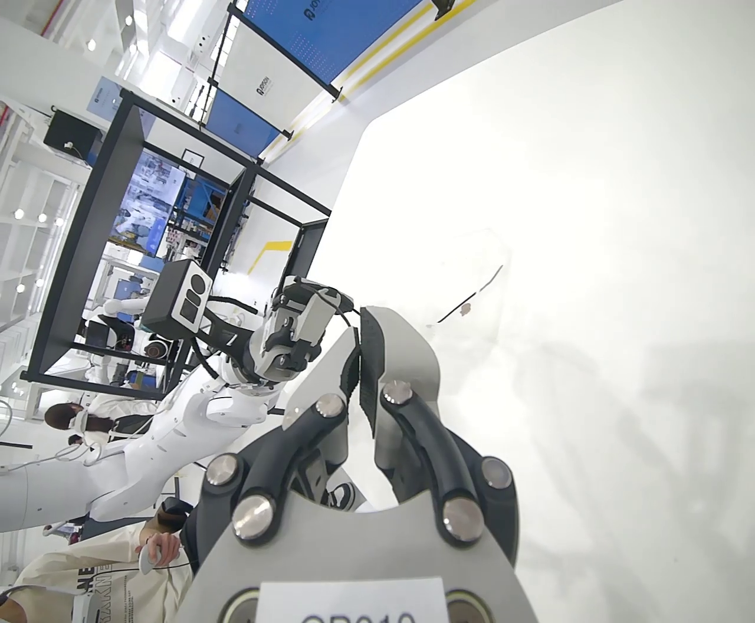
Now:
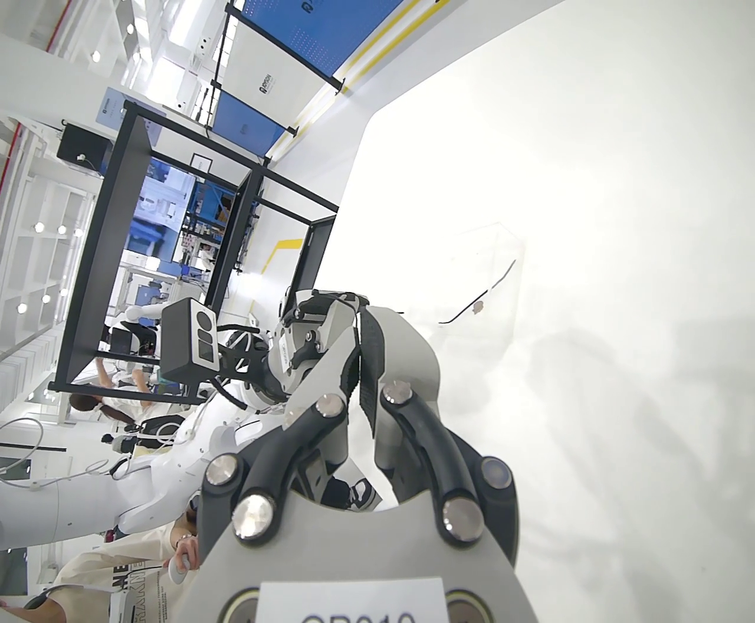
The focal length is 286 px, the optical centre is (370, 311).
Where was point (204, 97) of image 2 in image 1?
[199, 94]
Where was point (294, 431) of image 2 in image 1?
on the gripper
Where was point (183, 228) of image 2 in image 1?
[169, 223]
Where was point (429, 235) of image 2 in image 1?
[421, 240]
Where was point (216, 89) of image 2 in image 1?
[212, 87]
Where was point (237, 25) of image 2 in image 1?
[238, 25]
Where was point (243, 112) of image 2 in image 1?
[239, 112]
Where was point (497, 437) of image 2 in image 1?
[480, 435]
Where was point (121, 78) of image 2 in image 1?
[116, 69]
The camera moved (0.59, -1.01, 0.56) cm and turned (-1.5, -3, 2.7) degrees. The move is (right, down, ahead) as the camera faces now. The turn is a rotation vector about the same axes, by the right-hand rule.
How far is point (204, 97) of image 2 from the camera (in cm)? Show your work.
In image 1: (199, 94)
Lens distortion: too large to triangulate
Depth ≈ 361.1 cm
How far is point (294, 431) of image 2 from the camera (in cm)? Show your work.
In image 1: it moves with the camera, so can't triangulate
Depth ≈ 7.5 cm
